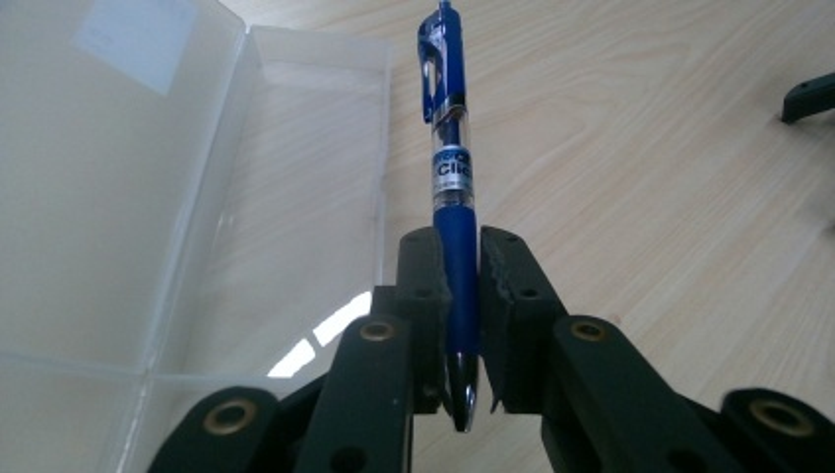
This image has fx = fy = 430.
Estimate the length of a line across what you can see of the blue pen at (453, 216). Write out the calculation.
Actual size: about 1.0 cm
Edge pixels: (434, 218), (473, 215)
Apparent size = sqrt((473 - 434)^2 + (218 - 215)^2) = 39 px
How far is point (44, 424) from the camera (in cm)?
13.9
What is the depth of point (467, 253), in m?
0.103
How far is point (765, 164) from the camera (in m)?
0.244
